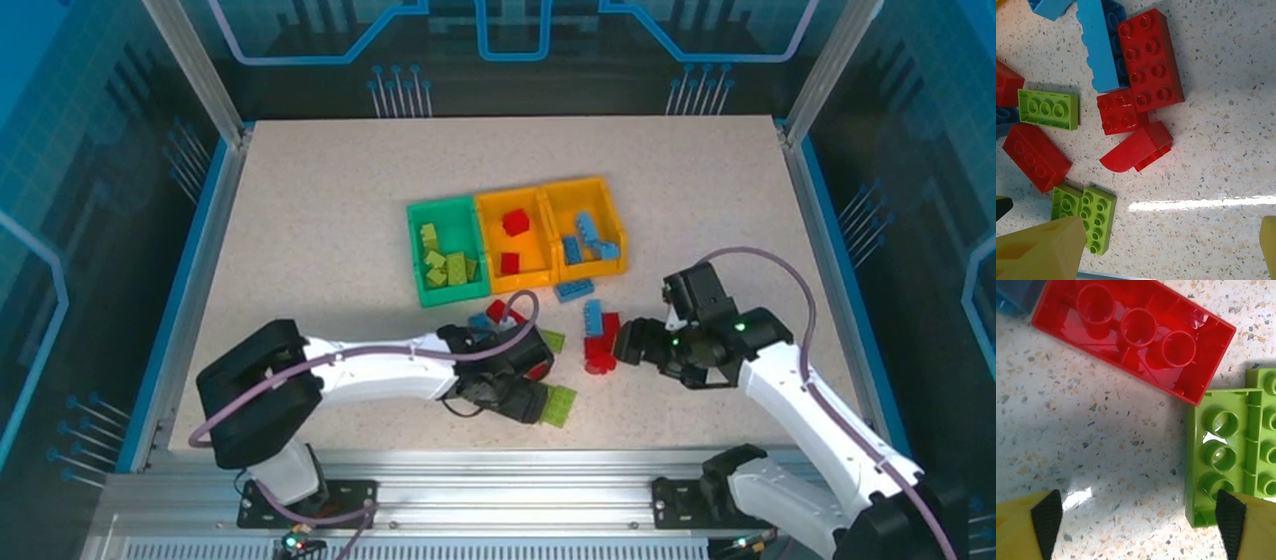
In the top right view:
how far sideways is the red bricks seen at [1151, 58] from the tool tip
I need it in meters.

left: 0.014 m

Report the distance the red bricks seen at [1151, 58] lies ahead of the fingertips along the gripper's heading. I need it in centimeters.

9.6 cm

